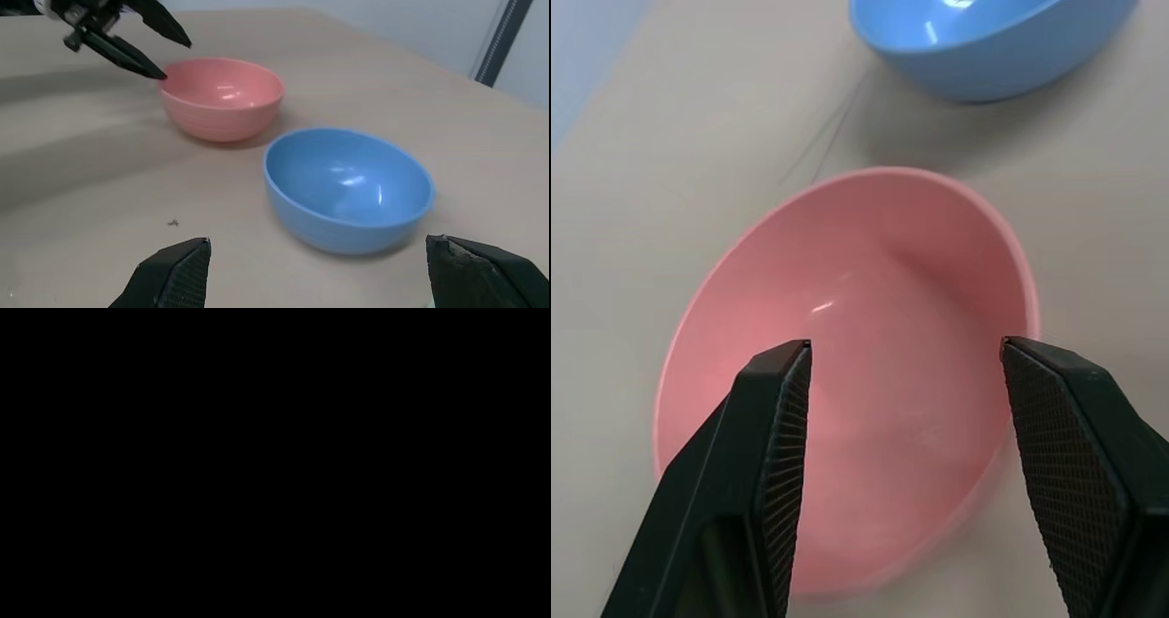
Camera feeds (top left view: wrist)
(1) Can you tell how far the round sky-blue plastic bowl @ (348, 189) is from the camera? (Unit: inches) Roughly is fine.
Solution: 13 in.
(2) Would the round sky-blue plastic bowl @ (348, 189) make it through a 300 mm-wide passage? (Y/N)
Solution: Y.
